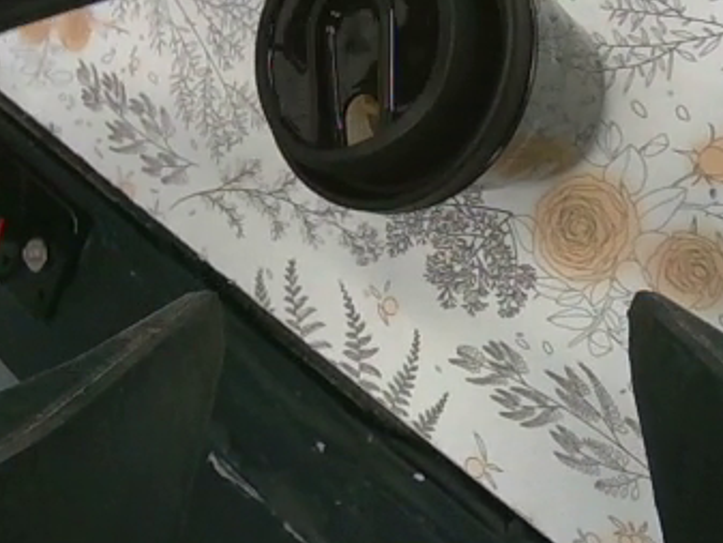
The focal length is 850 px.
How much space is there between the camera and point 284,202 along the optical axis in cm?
38.8

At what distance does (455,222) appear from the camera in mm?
335

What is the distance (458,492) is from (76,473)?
0.27 meters

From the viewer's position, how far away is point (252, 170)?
0.40m

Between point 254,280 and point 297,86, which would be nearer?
point 297,86

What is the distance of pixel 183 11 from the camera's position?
423 millimetres

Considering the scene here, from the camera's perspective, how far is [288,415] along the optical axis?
39.5 centimetres

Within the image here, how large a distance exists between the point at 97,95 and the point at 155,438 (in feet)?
1.25

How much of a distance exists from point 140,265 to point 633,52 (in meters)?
0.28

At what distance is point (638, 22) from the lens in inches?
11.28

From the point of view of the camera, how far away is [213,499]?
420 mm

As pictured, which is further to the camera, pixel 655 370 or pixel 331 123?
pixel 331 123

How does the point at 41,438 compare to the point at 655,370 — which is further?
the point at 655,370

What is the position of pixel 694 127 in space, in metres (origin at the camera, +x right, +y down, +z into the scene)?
(0.114, -0.049, 0.277)

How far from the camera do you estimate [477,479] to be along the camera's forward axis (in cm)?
33.3

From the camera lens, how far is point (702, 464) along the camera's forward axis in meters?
0.11

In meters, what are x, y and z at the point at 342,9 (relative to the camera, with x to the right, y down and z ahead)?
(-0.005, -0.072, 0.227)

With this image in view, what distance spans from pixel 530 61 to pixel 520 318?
5.22 inches

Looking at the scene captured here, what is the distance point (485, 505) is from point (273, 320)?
13.1 centimetres

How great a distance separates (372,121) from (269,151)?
17.4 centimetres

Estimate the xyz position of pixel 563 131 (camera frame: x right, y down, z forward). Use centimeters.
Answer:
(7.5, -5.2, 30.6)

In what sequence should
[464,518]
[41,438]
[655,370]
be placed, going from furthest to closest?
[464,518], [655,370], [41,438]

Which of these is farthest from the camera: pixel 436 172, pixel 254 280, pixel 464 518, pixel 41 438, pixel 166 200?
pixel 166 200
